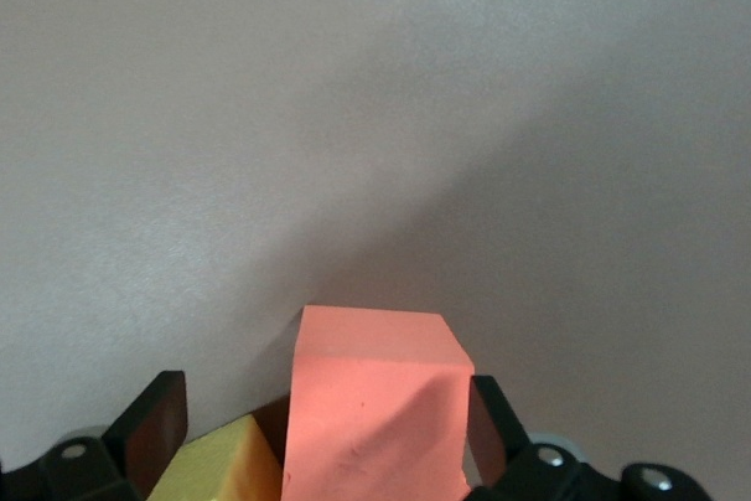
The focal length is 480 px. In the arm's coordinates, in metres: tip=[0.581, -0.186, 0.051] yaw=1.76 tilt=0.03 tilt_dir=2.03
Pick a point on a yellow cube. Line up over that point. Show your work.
Yellow cube: at (211, 473)
Spot straight below the gripper: (328, 400)
Gap right in the picture ≈ -0.048 m
Gap up in the picture ≈ -0.038 m
Picture right, in the arm's axes = (cos(yaw), sin(yaw)) = (cos(1.76), sin(1.76)) = (-0.188, 0.982)
Picture up, in the arm's axes = (-sin(yaw), cos(yaw)) = (-0.982, -0.188)
Move = gap right × picture right + gap up × picture up = -0.048 × (-0.188, 0.982) + (-0.038) × (-0.982, -0.188) = (0.046, -0.040) m
Goal = tip + move = (0.581, -0.186) + (0.046, -0.040) = (0.627, -0.226) m
Distance to move = √(0.046² + (-0.040)²) = 0.061 m
Lined up to begin with (within 0.02 m)? 0.061 ≥ 0.02, so no
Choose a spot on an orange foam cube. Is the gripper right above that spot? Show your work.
Orange foam cube: at (373, 411)
Spot straight below the gripper: (328, 400)
Gap right in the picture ≈ 0.015 m
Gap up in the picture ≈ -0.003 m
Picture right, in the arm's axes = (cos(yaw), sin(yaw)) = (cos(1.76), sin(1.76)) = (-0.188, 0.982)
Picture up, in the arm's axes = (-sin(yaw), cos(yaw)) = (-0.982, -0.188)
Move = gap right × picture right + gap up × picture up = 0.015 × (-0.188, 0.982) + (-0.003) × (-0.982, -0.188) = (0.000, 0.015) m
Goal = tip + move = (0.581, -0.186) + (0.000, 0.015) = (0.581, -0.171) m
Distance to move = √(0.000² + 0.015²) = 0.015 m
Lined up (within 0.02 m)? 0.015 < 0.02, so yes
